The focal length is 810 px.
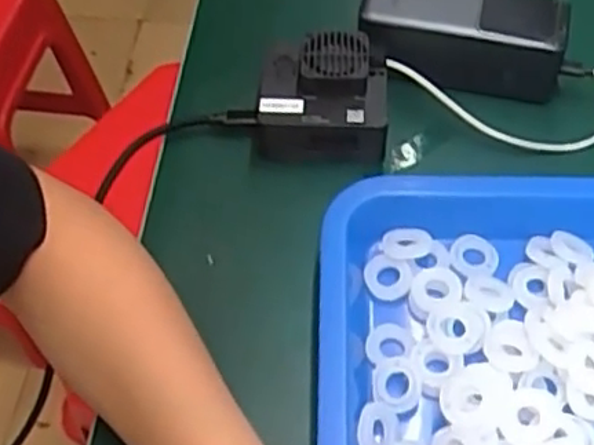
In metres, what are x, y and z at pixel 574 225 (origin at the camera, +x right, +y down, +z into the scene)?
(0.155, 0.002, 0.446)

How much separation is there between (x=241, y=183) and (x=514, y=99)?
185 millimetres

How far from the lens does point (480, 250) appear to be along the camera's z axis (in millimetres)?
449

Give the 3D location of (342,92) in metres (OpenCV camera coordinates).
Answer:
(0.027, -0.076, 0.476)

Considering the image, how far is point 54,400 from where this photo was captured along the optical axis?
1154mm

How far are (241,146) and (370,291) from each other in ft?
0.407

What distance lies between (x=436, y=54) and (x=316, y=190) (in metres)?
0.117

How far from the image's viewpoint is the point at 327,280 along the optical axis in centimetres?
42.0

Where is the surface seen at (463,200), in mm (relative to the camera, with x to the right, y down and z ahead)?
(91, -12, 439)

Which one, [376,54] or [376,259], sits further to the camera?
[376,54]

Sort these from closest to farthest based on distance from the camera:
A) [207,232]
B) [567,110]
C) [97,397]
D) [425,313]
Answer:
[97,397] < [425,313] < [207,232] < [567,110]

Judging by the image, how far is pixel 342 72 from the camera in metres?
0.477

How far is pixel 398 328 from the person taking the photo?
16.61 inches

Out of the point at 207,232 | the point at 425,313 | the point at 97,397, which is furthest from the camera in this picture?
the point at 207,232

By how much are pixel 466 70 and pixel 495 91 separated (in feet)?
0.086

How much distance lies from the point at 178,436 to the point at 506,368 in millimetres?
169

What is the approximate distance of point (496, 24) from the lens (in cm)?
48.2

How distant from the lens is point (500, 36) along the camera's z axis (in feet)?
1.576

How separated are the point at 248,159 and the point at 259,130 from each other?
1.9 cm

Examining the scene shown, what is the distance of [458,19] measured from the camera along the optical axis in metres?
0.484

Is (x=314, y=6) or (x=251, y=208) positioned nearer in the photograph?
(x=251, y=208)

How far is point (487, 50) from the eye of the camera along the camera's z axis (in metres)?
0.490

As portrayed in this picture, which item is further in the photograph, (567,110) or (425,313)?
(567,110)
